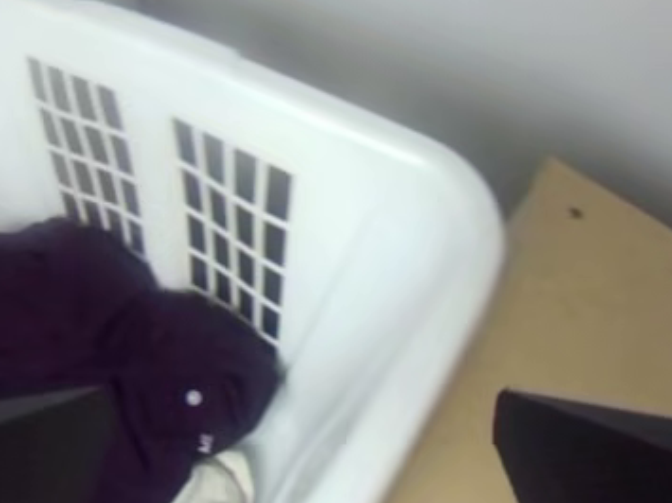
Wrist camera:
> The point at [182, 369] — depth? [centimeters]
About 41.5 cm.
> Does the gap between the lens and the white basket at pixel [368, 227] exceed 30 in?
No.
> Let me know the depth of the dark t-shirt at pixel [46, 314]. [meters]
About 0.420 m.
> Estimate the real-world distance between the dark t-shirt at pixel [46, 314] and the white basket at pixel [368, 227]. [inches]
About 9.9 in.
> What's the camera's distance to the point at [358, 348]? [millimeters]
About 345 mm.
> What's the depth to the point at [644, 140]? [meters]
About 0.416 m.
